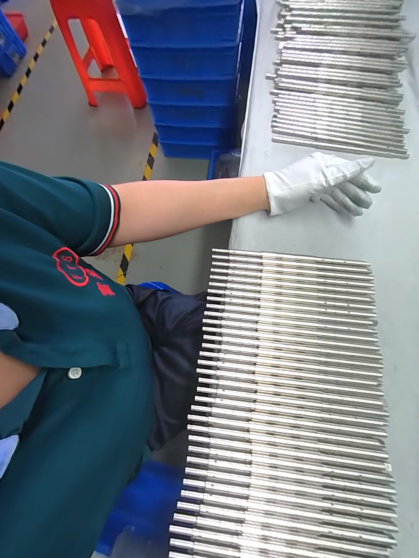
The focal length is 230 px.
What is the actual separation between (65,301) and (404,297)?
15.37 inches

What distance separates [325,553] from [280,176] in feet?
1.328

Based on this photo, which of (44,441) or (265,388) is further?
(265,388)

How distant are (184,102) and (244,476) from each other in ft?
4.177

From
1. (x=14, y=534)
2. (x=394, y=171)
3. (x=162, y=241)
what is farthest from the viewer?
(x=162, y=241)

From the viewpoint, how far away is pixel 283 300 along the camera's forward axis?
299 mm

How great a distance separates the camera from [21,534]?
0.136m

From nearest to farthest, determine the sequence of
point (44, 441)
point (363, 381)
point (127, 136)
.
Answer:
point (44, 441) < point (363, 381) < point (127, 136)

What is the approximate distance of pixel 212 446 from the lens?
25.3 centimetres

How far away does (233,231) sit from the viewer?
0.343 meters

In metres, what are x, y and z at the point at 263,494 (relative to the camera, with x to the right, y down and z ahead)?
(0.056, 0.221, 0.237)

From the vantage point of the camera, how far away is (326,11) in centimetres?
44.7

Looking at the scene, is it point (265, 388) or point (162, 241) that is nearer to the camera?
point (265, 388)

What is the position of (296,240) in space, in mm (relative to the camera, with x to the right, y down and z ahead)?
(124, -55, 328)

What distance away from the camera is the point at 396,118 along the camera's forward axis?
389 millimetres

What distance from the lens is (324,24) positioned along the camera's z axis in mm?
437

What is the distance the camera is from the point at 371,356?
27.7cm

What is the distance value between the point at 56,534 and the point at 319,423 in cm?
24.5

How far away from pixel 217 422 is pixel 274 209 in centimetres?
27.9

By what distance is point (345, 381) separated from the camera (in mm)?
268

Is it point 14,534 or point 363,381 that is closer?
point 14,534

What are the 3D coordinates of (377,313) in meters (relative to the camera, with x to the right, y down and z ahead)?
(0.212, 0.044, 0.291)

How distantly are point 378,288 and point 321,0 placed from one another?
1.918ft
